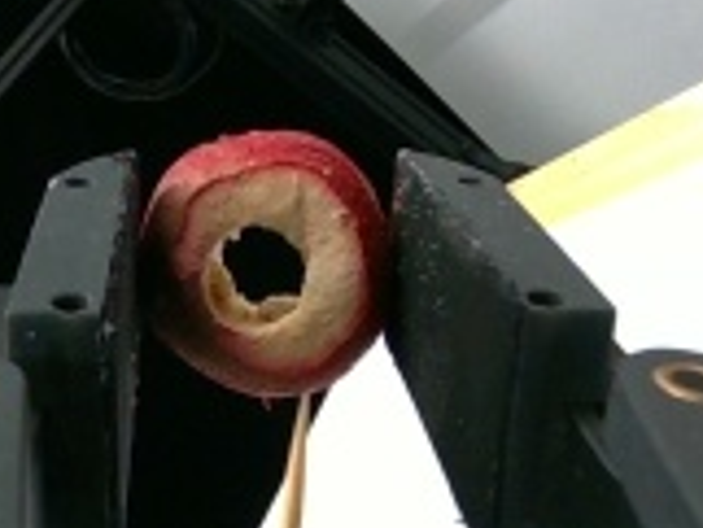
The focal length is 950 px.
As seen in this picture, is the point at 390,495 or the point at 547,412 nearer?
the point at 547,412

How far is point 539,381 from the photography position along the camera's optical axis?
0.077 metres

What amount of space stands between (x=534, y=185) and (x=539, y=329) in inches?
22.08

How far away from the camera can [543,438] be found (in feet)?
0.258

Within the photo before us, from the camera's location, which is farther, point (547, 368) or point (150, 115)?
point (150, 115)

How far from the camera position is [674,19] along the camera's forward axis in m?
1.594

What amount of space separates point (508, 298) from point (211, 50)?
4.999 ft

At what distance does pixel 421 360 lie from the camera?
97 mm

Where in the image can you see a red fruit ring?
(264, 264)

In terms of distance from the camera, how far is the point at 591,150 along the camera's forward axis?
58.3 cm

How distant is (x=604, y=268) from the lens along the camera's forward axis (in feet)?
1.488

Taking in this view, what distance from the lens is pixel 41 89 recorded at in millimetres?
1383

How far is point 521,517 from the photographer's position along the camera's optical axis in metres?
0.082

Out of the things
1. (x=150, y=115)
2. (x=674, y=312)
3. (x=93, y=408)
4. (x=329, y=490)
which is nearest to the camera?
(x=93, y=408)

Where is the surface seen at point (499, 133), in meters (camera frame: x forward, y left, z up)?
(1.895, -0.279, 0.257)

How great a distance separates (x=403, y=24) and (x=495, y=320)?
178.5 centimetres

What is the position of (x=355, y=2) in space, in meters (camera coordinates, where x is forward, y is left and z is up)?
(1.810, -0.006, 0.503)

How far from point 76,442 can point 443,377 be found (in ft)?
0.115
